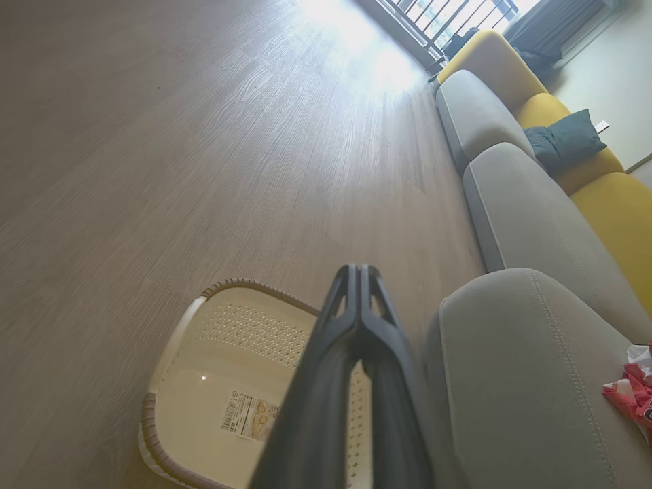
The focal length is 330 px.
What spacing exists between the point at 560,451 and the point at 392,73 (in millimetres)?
2171

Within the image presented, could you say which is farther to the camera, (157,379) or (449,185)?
(449,185)

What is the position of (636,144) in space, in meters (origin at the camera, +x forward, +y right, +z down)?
(1.630, 1.751, -0.569)

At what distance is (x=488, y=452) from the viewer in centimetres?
48.4

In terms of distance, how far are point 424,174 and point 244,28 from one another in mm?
883

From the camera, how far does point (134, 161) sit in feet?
2.080

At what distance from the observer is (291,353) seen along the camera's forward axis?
0.539 meters

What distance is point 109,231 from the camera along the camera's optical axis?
21.31 inches

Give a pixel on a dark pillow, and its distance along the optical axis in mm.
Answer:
(563, 138), 1597 mm

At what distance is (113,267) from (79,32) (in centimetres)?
56.5

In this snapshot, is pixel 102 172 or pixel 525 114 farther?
pixel 525 114

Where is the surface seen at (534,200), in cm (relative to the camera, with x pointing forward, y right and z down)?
(114.5, 77.4, -16.3)

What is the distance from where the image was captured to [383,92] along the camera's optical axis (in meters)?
1.724

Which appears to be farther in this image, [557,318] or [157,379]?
[557,318]

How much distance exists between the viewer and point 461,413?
55.8cm

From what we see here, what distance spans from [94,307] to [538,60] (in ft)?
10.786

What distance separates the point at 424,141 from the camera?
5.493 ft

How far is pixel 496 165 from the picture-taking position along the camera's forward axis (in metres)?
1.407
